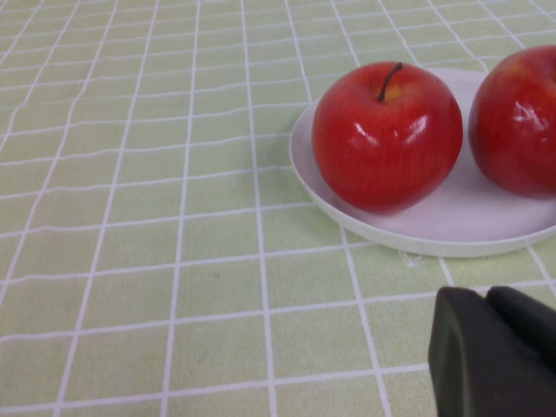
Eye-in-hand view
Between pixel [360, 343] and pixel [157, 166], how much farther out is the latter (mm)? Just the number. -> 122
How much farther from the viewer is the apple @ [387, 135] than pixel [539, 400] (mm)? Just the number. -> 195
What's nearer the camera in this picture, the white plate @ [451, 231] or pixel [202, 20]? -> white plate @ [451, 231]
So how far away from us is pixel [517, 102] in this picture (mm)? Just the number. -> 270
I'm wondering how far the apple @ [387, 135] is from the white plate @ [451, 231]. (in mm) Just the number. -> 74
depth from camera for pixel [362, 241]
(in mm) Just the number. -> 299
What's the 3D distance pixel [539, 400] to pixel [155, 248] (mm)? Just the number. -> 264
Range to pixel [155, 248] (mm)? Just the number. -> 310
